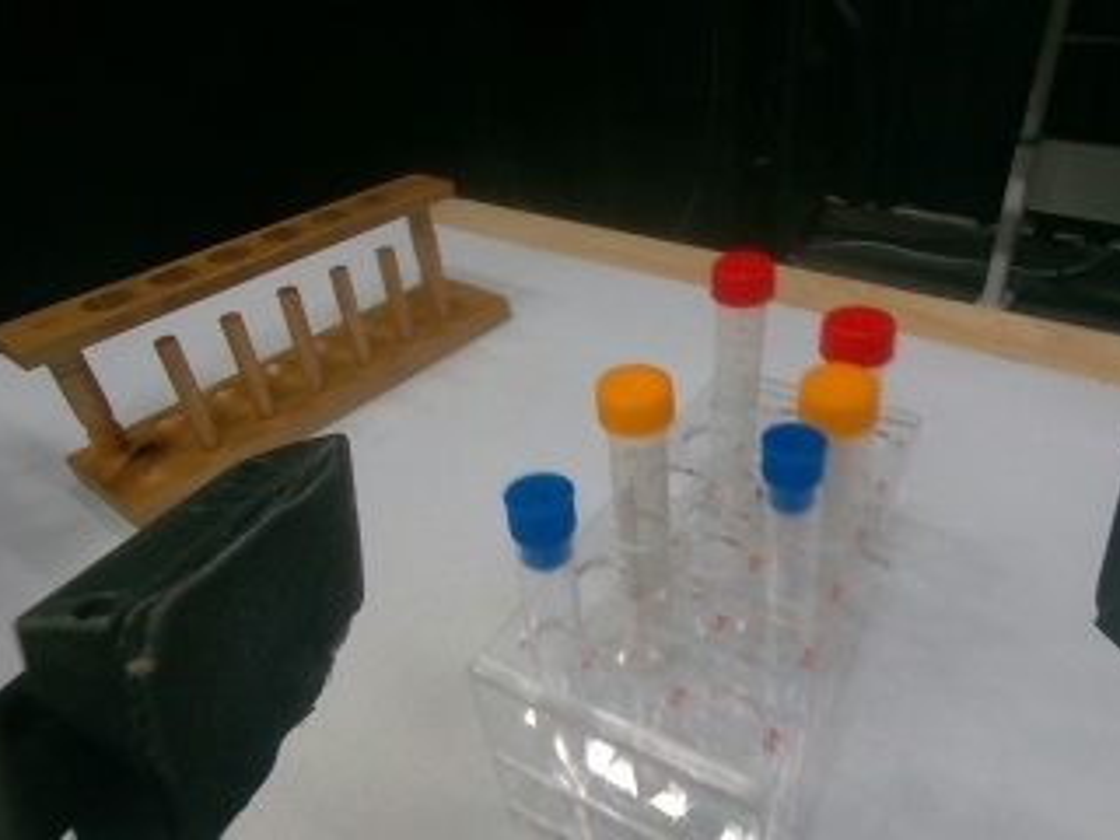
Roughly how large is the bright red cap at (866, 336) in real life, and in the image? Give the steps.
True size ≈ 2.0 cm
Opposite edges: (822, 329), (895, 341)
Apparent size = √((895 − 822)² + (341 − 329)²) = 74 px
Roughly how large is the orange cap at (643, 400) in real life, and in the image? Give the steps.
True size ≈ 2.0 cm
Opposite edges: (596, 400), (673, 400)
Apparent size = 673 − 596 = 77 px
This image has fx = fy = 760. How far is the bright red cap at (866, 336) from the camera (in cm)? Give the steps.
Depth = focal length × true size ÷ apparent size = 760 × 2.0 ÷ 74 = 20.5 cm
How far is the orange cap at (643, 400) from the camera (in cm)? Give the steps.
Depth = focal length × true size ÷ apparent size = 760 × 2.0 ÷ 77 = 19.7 cm
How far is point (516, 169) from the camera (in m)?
1.485
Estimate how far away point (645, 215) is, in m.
1.650
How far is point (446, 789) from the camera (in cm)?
23.9
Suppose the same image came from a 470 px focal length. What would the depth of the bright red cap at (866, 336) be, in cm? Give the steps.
Depth = focal length × true size ÷ apparent size = 470 × 2.0 ÷ 74 = 12.7 cm
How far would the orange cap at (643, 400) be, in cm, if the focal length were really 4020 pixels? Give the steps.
Depth = focal length × true size ÷ apparent size = 4020 × 2.0 ÷ 77 = 104.4 cm
